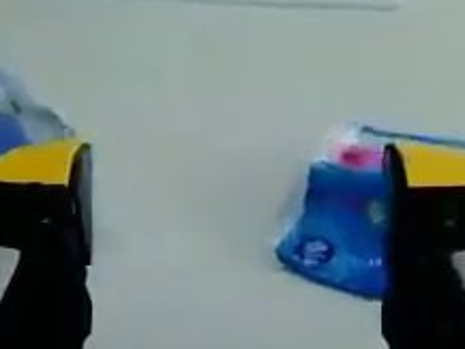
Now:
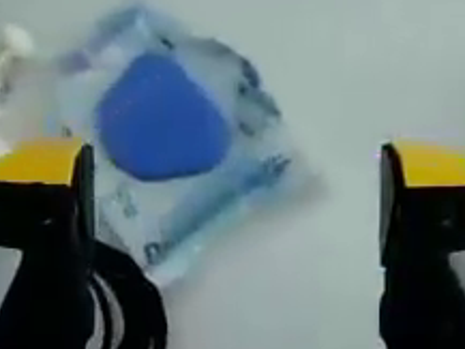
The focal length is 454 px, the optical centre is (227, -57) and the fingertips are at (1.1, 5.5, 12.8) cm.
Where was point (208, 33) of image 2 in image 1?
[46, 102]
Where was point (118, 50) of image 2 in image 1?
out of view
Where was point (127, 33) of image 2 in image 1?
out of view
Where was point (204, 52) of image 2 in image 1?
[40, 118]
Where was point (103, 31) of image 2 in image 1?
out of view
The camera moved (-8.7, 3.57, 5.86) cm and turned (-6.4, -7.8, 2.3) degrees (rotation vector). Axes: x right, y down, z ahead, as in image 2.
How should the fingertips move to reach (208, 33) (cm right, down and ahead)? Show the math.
Same point in image 1: (46, 102)
Lens distortion: too large to triangulate
Estimated depth: about 33.3 cm
Right of the camera = (x - centre x) * depth / focal length = (208 - 227) * 33.3 / 454 = -1.4 cm
Down from the camera = (y - centre y) * depth / focal length = (33 - (-57)) * 33.3 / 454 = 6.6 cm
Offset = (right, down, depth) - fingertips = (-1.4, 6.6, 33.3) - (1.1, 5.5, 12.8) = (-2.5, 1.1, 20.5) cm
Between the fingers? no
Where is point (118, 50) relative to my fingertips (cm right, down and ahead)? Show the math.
Same point in image 1: out of view, so can't triangulate
Estimated depth: about 33.4 cm
Right of the camera: about -8.3 cm
Down from the camera: about 8.2 cm
Offset = (right, down, depth) - fingertips = (-8.3, 8.2, 33.4) - (1.1, 5.5, 12.8) = (-9.4, 2.7, 20.6) cm
Between the fingers? no
